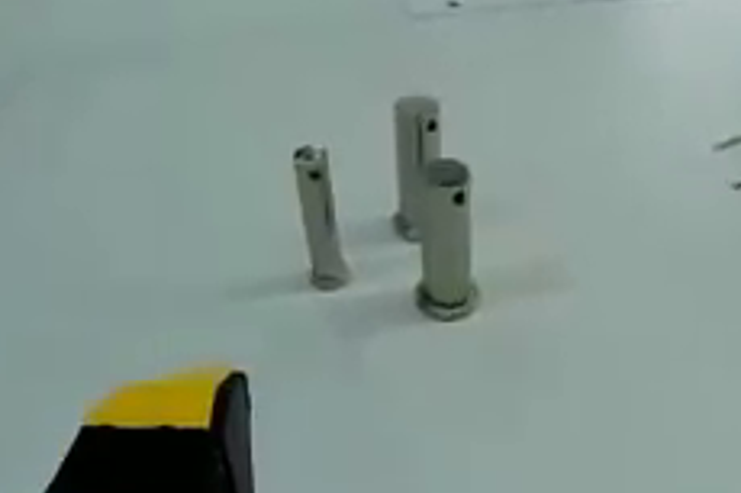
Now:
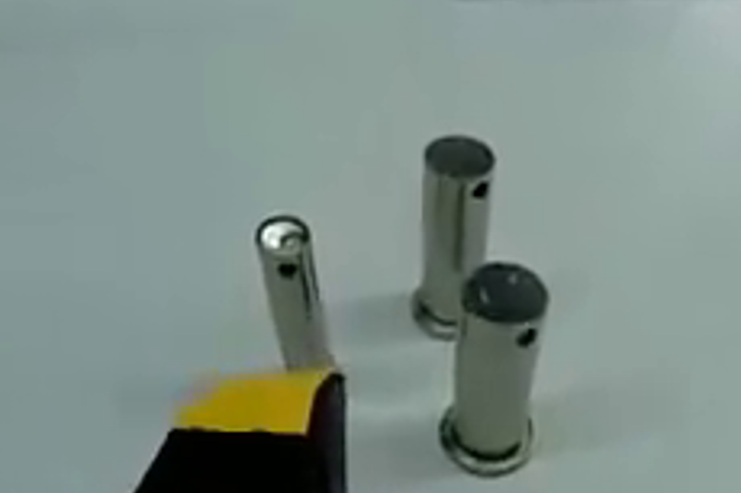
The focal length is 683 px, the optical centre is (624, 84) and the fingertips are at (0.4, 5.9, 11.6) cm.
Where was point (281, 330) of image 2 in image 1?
[310, 236]
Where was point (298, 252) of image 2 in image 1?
[320, 163]
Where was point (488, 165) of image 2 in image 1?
[436, 109]
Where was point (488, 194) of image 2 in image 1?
[437, 129]
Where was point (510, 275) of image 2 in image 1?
[449, 165]
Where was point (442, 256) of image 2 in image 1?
[411, 175]
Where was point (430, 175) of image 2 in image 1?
[399, 122]
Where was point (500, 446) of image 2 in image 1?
[458, 297]
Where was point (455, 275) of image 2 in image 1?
[420, 190]
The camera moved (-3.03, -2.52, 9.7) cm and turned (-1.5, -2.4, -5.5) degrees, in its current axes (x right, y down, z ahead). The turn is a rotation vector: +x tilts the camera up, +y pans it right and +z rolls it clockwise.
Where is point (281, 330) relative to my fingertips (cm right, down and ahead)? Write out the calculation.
Same point in image 1: (310, 236)
Lens distortion: too large to triangulate
Estimated depth ≈ 14.8 cm
Right of the camera ≈ -8.6 cm
Down from the camera ≈ 6.2 cm
Offset = (right, down, depth) − fingertips = (-8.6, 6.2, 14.8) − (0.4, 5.9, 11.6) = (-9.0, 0.3, 3.2) cm
Is that point where the fingertips would close? no
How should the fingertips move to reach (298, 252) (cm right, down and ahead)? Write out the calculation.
Same point in image 1: (320, 163)
Lens distortion: too large to triangulate
Estimated depth ≈ 13.7 cm
Right of the camera ≈ -7.3 cm
Down from the camera ≈ 3.8 cm
Offset = (right, down, depth) − fingertips = (-7.3, 3.8, 13.7) − (0.4, 5.9, 11.6) = (-7.7, -2.1, 2.1) cm
Is that point where the fingertips would close? no
